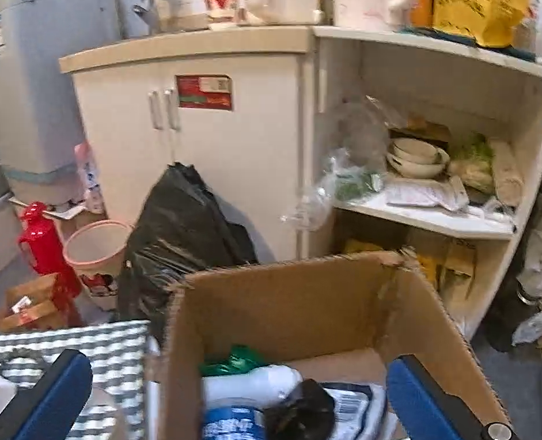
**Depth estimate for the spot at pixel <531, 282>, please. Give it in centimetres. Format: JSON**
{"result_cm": 78.8}

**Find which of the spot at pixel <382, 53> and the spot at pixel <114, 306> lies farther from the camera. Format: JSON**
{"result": "spot at pixel <114, 306>"}

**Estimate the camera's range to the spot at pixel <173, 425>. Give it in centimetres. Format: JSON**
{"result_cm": 21.1}

